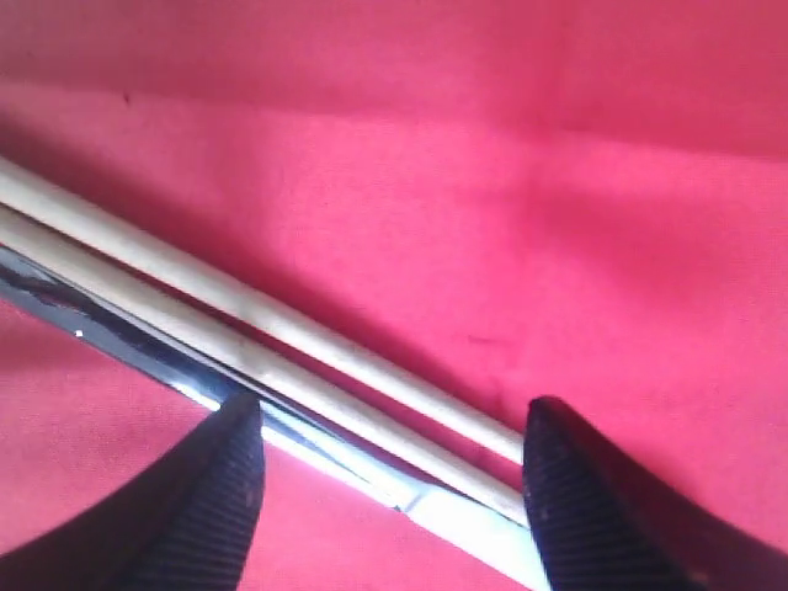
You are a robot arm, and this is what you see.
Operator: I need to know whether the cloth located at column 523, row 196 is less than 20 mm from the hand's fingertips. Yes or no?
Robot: No
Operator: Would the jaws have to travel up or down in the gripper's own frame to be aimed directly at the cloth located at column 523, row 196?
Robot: Up
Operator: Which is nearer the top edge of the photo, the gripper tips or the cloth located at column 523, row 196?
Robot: The cloth located at column 523, row 196
